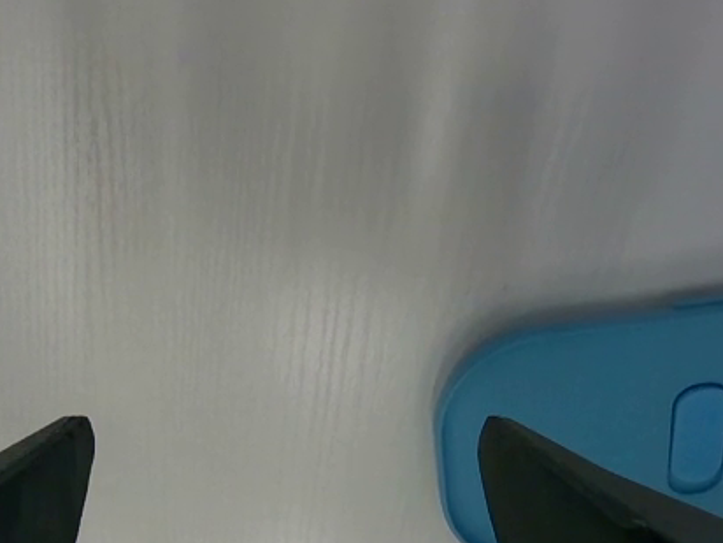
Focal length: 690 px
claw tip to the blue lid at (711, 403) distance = 17.4 cm.
